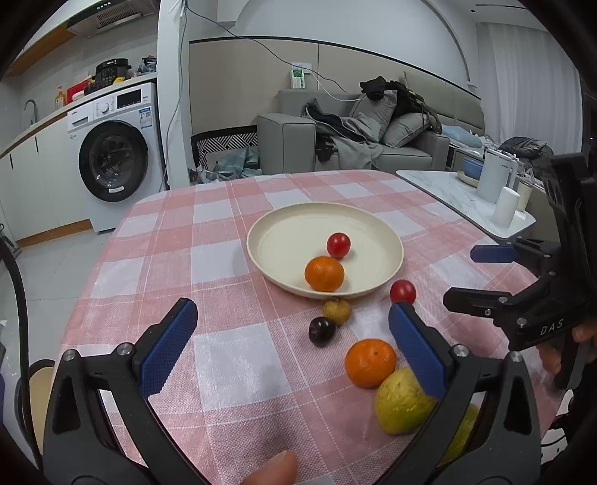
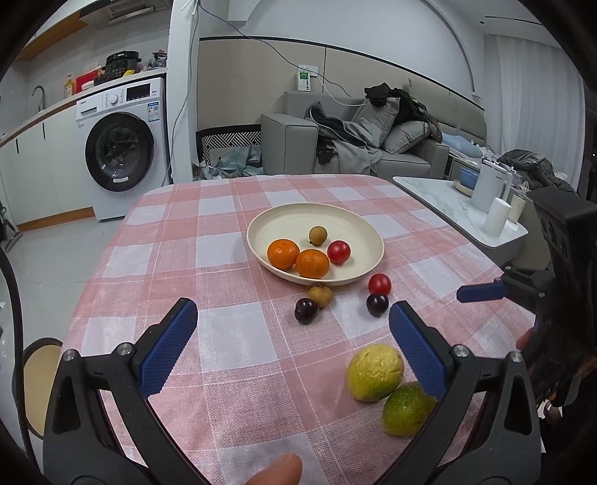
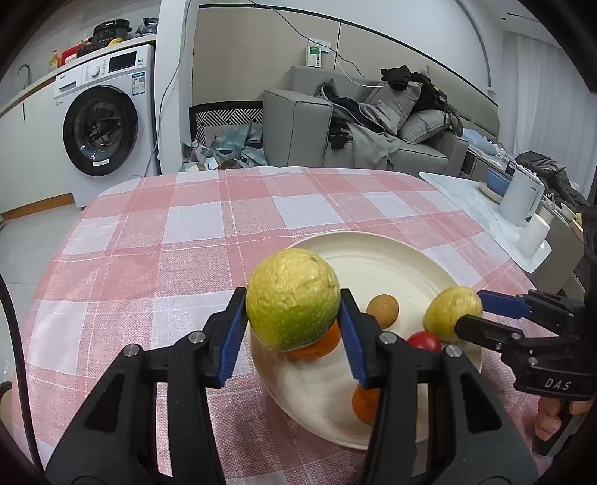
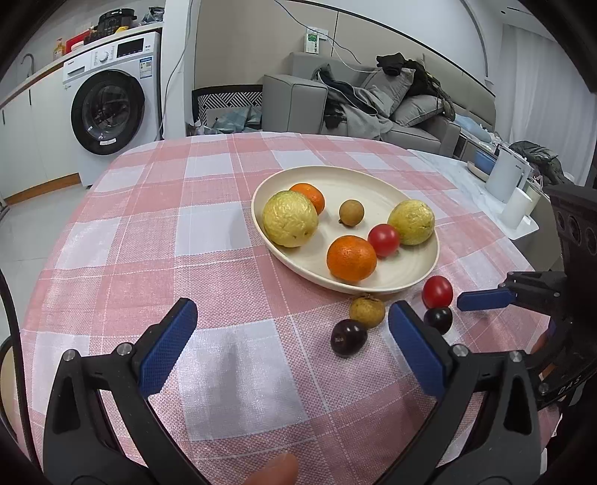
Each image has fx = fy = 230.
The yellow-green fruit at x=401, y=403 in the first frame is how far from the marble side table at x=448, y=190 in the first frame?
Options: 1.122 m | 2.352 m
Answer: 1.122 m
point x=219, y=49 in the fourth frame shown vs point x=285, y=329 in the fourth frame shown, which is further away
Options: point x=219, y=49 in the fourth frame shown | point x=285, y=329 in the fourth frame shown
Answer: point x=219, y=49 in the fourth frame shown
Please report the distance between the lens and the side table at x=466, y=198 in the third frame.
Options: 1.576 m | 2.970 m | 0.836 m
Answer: 0.836 m
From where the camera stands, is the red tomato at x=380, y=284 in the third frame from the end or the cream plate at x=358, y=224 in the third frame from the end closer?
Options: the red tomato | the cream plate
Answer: the red tomato
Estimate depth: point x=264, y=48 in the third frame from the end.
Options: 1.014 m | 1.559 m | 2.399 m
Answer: 1.559 m
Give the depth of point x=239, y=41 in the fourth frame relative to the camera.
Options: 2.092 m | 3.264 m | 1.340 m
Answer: 1.340 m
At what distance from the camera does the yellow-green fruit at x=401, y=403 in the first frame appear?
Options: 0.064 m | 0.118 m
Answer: 0.118 m
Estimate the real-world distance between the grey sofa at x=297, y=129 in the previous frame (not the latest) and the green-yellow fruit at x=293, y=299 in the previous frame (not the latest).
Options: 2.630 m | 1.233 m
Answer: 1.233 m
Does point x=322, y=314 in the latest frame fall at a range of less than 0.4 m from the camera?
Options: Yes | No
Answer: Yes
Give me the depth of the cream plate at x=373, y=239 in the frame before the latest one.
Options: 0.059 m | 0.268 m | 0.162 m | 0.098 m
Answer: 0.268 m
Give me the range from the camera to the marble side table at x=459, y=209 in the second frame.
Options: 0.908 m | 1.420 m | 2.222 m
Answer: 0.908 m
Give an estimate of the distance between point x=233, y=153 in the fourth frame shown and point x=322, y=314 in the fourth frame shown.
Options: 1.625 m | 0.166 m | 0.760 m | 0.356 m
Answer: 0.356 m
